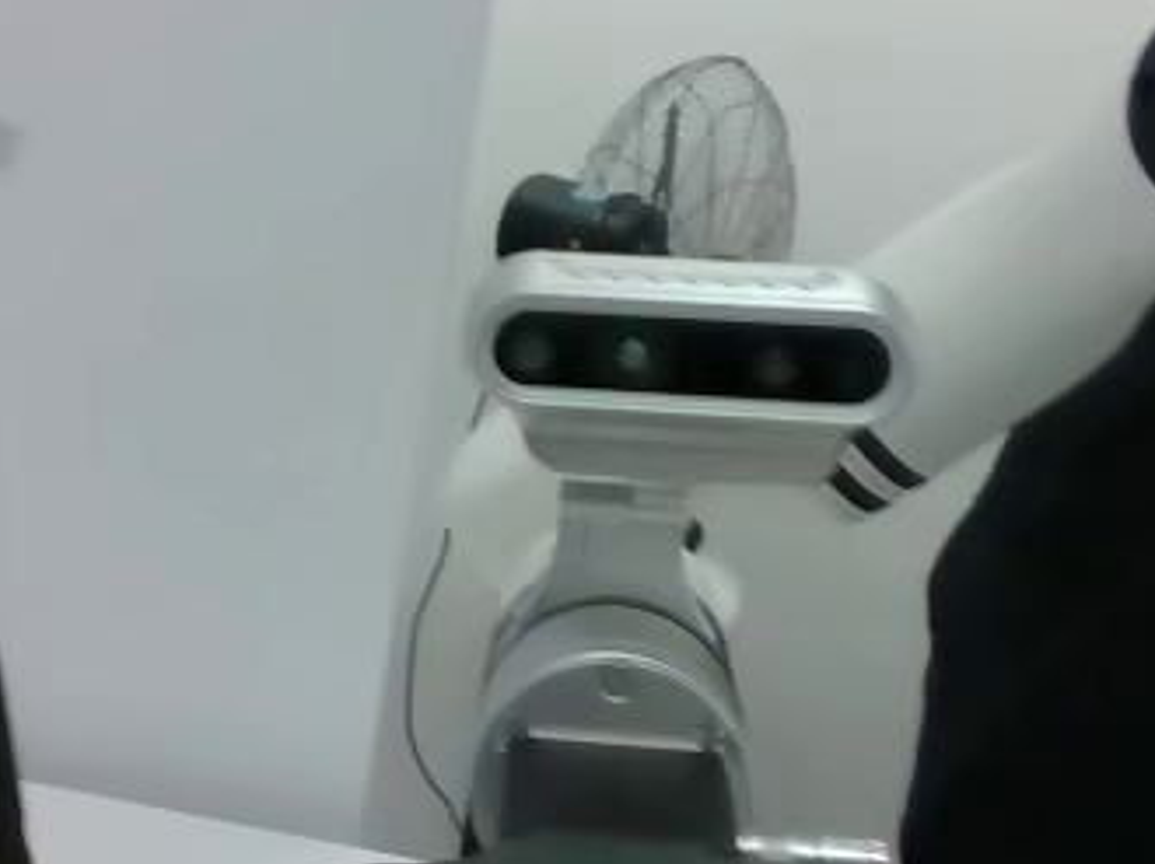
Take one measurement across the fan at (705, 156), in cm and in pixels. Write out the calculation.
True size ≈ 23.7 cm
Opposite edges: (632, 103), (793, 220)
Size in the image = √((793 - 632)² + (220 - 103)²) = 199 px
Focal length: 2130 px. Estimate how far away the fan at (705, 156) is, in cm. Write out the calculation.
Depth = focal length × true size / size in the image = 2130 × 23.7 / 199 = 253.7 cm
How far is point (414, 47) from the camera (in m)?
0.852
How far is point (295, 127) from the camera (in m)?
0.861
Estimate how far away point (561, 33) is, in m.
2.552
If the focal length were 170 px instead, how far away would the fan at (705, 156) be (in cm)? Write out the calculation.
Depth = focal length × true size / size in the image = 170 × 23.7 / 199 = 20.2 cm
